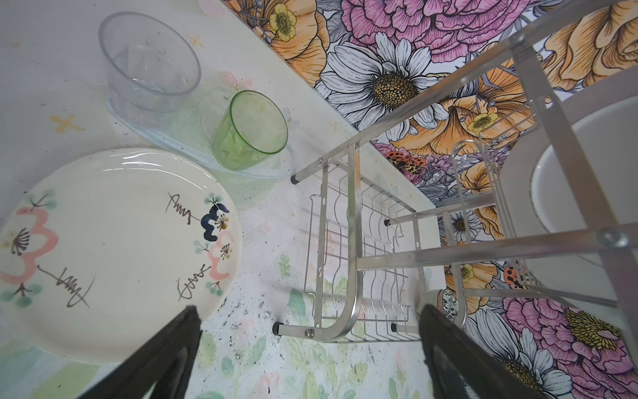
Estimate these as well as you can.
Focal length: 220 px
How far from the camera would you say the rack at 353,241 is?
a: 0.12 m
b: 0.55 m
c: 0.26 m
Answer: c: 0.26 m
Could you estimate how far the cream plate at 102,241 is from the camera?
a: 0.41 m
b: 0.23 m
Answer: b: 0.23 m
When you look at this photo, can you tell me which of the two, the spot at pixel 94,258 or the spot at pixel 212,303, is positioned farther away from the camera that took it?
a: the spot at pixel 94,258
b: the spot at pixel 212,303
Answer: b: the spot at pixel 212,303
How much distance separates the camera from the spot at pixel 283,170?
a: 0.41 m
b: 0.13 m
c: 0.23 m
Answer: a: 0.41 m
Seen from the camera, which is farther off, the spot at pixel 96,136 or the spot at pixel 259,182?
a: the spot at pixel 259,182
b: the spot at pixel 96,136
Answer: a: the spot at pixel 259,182
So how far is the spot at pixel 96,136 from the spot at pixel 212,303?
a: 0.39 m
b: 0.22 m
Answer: b: 0.22 m
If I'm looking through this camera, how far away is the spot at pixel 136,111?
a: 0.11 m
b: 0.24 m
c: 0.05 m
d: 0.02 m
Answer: b: 0.24 m
